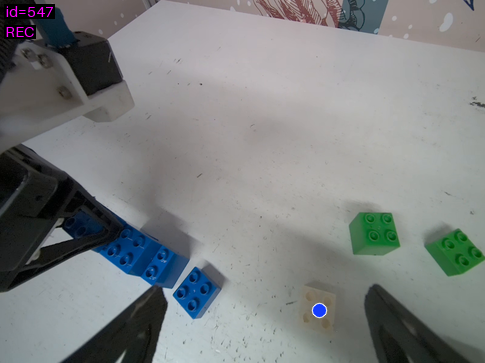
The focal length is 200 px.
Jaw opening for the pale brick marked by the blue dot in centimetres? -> Close to 3.2 centimeters.
